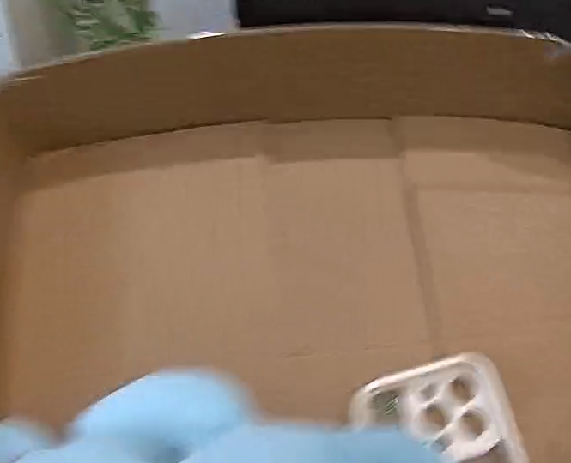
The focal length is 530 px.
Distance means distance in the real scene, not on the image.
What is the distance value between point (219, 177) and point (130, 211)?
58mm

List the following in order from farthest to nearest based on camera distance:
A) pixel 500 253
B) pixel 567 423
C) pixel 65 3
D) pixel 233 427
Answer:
1. pixel 65 3
2. pixel 500 253
3. pixel 567 423
4. pixel 233 427

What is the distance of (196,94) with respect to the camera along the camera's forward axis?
331 mm

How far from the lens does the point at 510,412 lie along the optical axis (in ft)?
0.80

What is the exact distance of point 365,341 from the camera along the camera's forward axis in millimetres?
268

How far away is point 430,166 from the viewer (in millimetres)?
334

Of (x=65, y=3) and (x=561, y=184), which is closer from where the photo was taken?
(x=561, y=184)

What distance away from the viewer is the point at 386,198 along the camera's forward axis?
12.58 inches

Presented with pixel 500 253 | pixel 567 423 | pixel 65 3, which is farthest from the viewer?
pixel 65 3

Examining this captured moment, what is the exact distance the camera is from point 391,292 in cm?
28.4

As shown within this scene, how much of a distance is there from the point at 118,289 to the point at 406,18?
944mm

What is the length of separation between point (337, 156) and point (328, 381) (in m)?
0.15

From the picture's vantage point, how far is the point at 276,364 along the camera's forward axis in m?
0.26

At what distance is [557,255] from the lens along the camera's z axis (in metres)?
0.30

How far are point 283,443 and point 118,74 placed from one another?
0.801ft

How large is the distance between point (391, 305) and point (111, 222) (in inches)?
6.81

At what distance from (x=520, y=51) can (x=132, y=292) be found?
0.944 ft

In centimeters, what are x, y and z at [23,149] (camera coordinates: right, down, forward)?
(-18.1, -6.5, 33.3)

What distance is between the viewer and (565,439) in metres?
0.23

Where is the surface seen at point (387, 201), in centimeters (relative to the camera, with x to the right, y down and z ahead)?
(6.2, -2.0, 31.9)

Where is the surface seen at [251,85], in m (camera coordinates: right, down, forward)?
(-0.023, -0.095, 0.332)

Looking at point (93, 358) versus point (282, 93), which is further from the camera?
point (282, 93)
